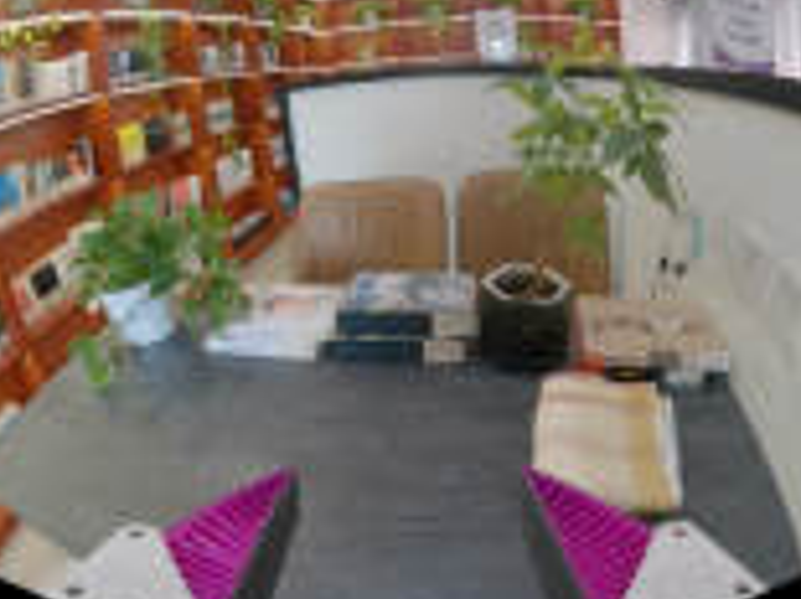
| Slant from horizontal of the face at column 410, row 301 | 2° |
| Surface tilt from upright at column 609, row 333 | 88° |
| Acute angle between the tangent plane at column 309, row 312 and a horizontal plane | 1° |
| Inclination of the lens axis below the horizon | 29° |
